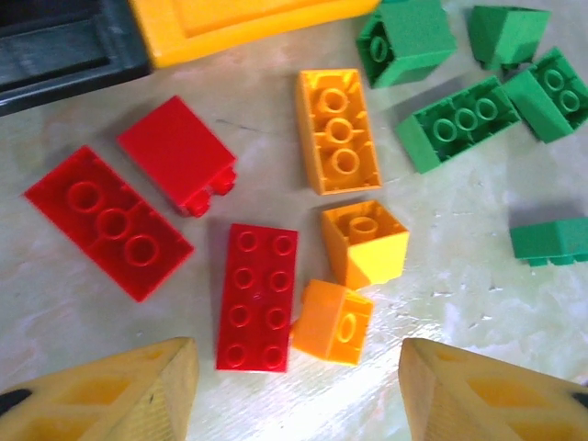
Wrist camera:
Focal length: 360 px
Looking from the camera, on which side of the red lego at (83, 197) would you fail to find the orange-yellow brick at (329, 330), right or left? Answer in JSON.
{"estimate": "left"}
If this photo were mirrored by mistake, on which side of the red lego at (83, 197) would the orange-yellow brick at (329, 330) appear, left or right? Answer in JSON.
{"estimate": "left"}
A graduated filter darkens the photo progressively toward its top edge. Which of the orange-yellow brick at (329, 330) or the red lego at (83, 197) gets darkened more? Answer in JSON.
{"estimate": "the red lego"}
